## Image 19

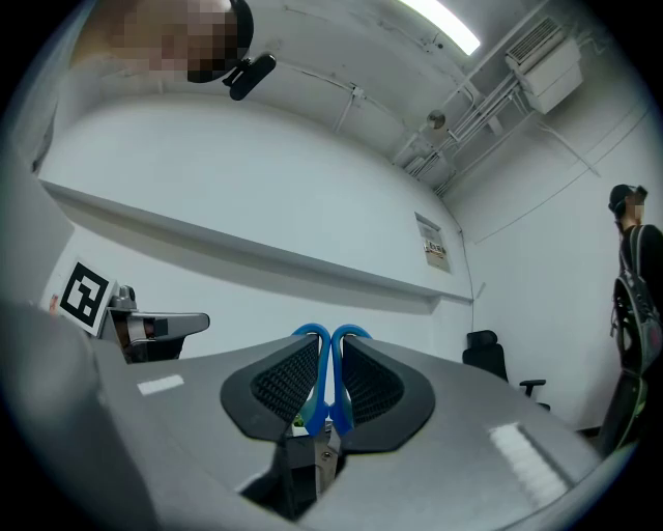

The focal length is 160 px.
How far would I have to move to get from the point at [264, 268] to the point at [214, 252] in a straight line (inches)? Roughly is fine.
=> 11
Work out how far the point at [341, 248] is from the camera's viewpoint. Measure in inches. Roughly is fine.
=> 31
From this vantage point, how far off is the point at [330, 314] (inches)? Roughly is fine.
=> 32
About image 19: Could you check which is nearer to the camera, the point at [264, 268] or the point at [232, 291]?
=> point at [232, 291]
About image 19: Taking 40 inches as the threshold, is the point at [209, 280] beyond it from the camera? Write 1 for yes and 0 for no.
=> 0
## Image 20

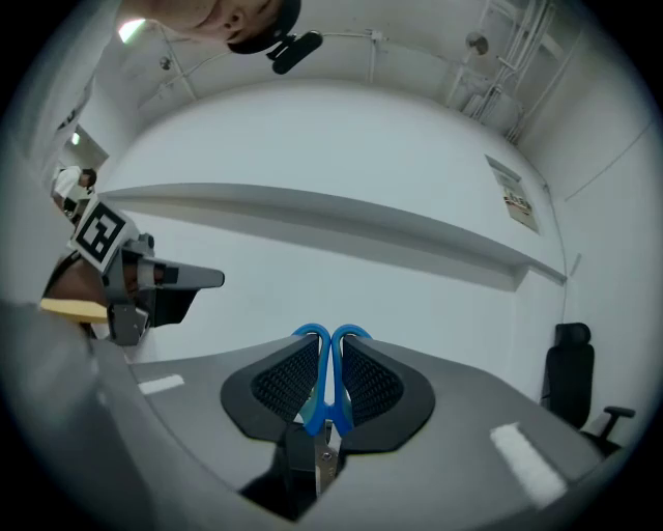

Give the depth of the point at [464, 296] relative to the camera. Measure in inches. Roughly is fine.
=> 23
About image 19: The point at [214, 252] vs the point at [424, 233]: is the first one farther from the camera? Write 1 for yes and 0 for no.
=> 0
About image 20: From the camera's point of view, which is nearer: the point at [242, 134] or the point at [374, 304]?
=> point at [374, 304]
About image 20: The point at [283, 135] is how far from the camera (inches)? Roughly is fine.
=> 26
